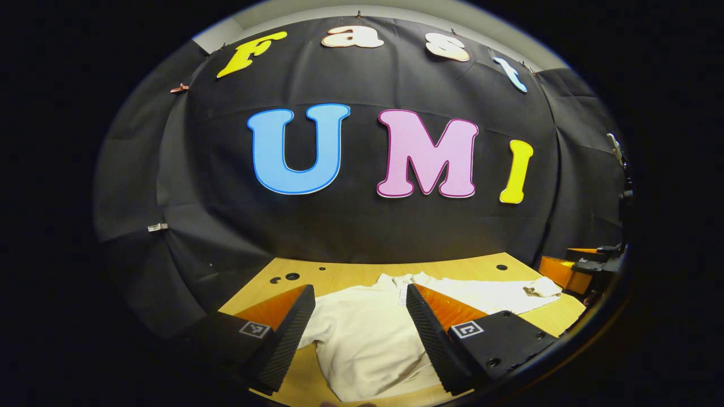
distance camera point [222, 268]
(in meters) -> 0.550
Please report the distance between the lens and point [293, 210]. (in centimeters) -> 56.7
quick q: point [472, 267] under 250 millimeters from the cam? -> No.
